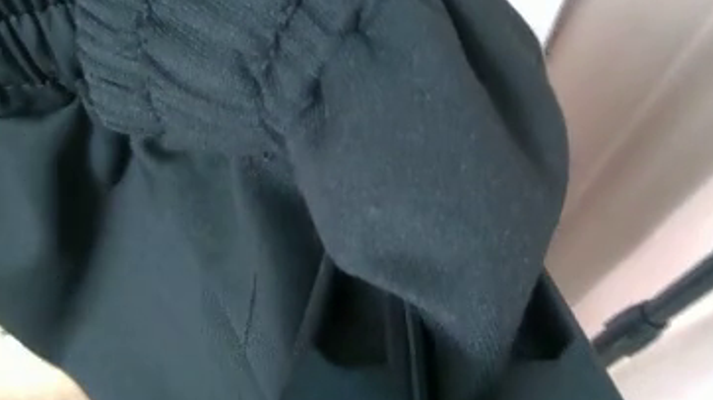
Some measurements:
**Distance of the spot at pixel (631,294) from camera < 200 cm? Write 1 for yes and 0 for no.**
1

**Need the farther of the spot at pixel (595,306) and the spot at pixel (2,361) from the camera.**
the spot at pixel (2,361)

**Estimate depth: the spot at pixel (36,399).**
about 112 cm

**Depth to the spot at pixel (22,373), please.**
about 113 cm

